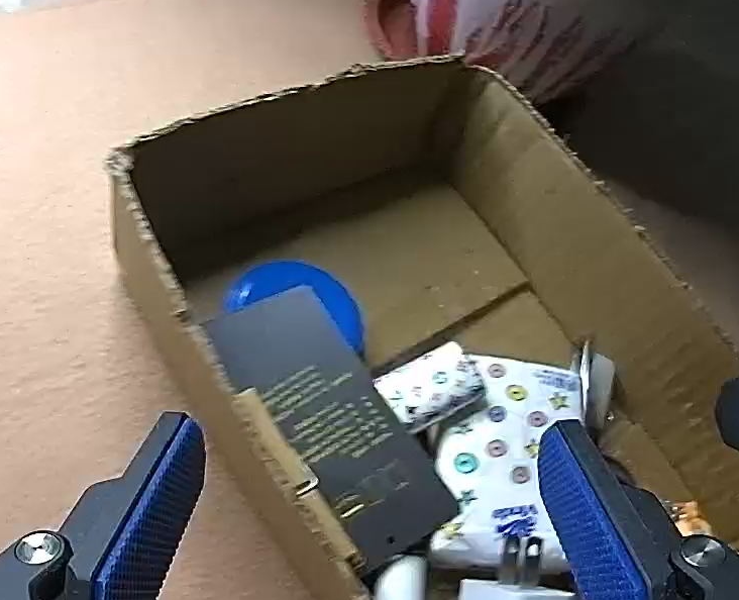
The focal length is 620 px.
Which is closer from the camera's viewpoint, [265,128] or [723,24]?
[265,128]

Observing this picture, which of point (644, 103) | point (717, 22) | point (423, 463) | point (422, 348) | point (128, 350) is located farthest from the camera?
point (717, 22)

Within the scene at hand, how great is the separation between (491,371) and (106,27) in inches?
10.32

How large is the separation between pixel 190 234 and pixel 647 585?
204 millimetres

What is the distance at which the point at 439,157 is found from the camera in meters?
0.29

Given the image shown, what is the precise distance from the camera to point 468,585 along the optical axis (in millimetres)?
174

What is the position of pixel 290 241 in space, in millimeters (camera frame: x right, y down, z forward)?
(-32, -23, 251)

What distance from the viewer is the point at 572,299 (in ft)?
0.87

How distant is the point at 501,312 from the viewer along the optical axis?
0.27 meters

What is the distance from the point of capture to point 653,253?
0.23m

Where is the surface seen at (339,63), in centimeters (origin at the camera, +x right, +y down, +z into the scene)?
(-1.7, -13.2, 33.1)

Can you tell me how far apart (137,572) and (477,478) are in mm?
135

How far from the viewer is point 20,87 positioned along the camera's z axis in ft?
0.84

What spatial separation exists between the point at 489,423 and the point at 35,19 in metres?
0.30

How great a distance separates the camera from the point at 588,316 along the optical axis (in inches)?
10.25

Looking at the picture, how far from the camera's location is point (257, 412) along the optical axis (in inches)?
7.27

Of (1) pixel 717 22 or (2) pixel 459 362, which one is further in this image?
(1) pixel 717 22

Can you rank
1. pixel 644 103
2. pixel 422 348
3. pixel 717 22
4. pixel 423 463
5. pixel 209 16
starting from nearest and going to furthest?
pixel 423 463 < pixel 422 348 < pixel 209 16 < pixel 644 103 < pixel 717 22

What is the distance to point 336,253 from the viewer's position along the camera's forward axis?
25.6 cm

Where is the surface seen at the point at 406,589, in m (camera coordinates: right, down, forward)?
(0.011, 0.090, 0.179)

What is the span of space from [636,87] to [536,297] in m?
0.26

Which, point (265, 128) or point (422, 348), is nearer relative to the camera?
point (265, 128)

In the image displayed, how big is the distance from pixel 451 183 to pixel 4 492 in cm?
23.2
